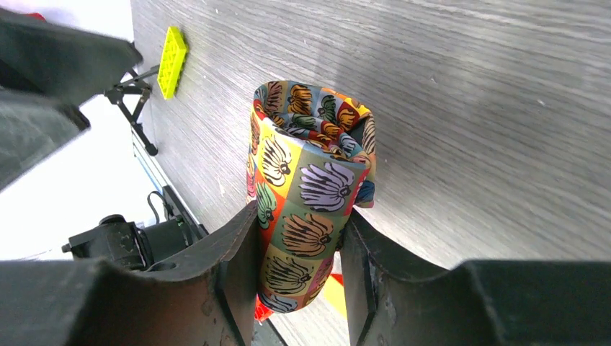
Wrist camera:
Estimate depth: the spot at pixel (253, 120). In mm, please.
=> 121 mm
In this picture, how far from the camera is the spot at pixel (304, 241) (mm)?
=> 110 mm
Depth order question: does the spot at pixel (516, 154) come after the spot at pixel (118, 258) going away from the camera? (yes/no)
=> no
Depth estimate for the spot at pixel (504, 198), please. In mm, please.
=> 135 mm
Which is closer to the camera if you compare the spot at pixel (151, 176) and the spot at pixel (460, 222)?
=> the spot at pixel (460, 222)
